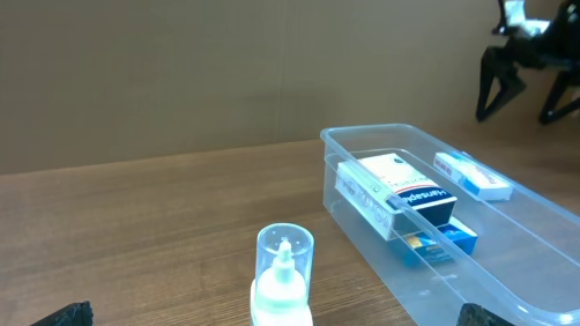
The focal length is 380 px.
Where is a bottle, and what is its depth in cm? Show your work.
Position in the image: (284, 244)
Endpoints: (251, 309), (308, 310)
Span in the image = √((308 - 251)² + (310 - 309)²) = 57 px
Physical span ≈ 3.0 cm
Depth = focal length × physical span / span in the image = 380 × 3.0 / 57 = 20.0 cm
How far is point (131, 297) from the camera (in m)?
0.340
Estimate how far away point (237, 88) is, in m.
0.593
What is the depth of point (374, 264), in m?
0.381
